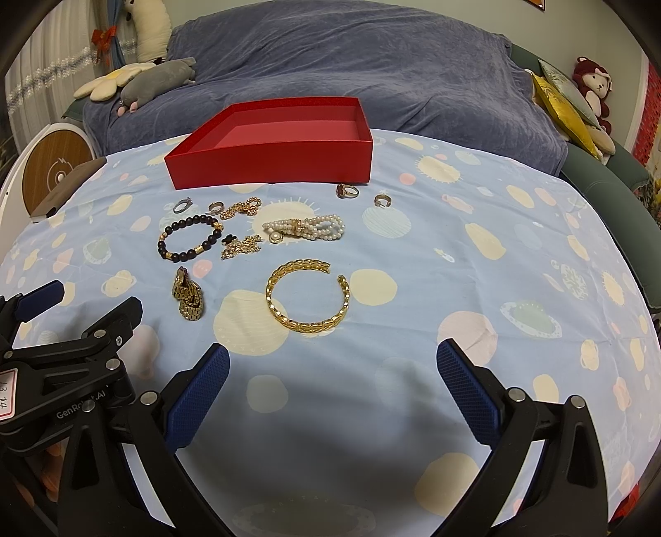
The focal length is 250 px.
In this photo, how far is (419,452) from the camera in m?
0.108

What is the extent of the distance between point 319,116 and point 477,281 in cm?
39.2

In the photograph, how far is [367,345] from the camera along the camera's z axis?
0.503 ft

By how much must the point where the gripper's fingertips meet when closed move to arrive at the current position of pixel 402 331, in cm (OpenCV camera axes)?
(4.6, 0.5, 3.1)

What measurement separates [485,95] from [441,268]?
1.137 m

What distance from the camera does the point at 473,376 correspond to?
7.7 centimetres

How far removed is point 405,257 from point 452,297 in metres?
0.052

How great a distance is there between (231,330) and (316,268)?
7.8cm

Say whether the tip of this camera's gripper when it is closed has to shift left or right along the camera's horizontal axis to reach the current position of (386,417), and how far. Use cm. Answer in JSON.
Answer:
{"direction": "right", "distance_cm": 3.0}

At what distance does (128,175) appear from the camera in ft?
1.023

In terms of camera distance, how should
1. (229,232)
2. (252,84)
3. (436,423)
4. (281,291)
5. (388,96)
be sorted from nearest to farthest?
1. (436,423)
2. (281,291)
3. (229,232)
4. (388,96)
5. (252,84)

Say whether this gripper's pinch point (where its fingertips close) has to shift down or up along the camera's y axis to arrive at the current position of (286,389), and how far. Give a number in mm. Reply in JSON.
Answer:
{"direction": "down", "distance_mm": 33}

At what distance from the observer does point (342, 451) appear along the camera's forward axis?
4.35 inches

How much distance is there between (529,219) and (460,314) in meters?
0.213

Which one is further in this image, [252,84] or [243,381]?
[252,84]

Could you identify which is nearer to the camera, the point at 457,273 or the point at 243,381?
the point at 243,381

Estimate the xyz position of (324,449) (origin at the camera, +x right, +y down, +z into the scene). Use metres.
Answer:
(-0.003, 0.097, 0.111)

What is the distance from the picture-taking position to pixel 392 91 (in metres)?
0.695

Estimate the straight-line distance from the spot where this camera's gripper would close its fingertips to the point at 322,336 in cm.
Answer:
2.9

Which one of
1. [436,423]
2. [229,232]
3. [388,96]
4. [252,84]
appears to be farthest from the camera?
[252,84]

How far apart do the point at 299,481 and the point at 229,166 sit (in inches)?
11.22

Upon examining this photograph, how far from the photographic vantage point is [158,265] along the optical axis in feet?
0.627

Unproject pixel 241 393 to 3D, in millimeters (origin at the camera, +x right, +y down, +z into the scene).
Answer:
(-52, 73, 130)

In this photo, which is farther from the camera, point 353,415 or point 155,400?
point 353,415

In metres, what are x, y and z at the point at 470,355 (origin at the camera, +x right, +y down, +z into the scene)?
(0.094, 0.059, 0.146)

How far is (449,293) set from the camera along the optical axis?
0.592 ft

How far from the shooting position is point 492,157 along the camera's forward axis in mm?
370
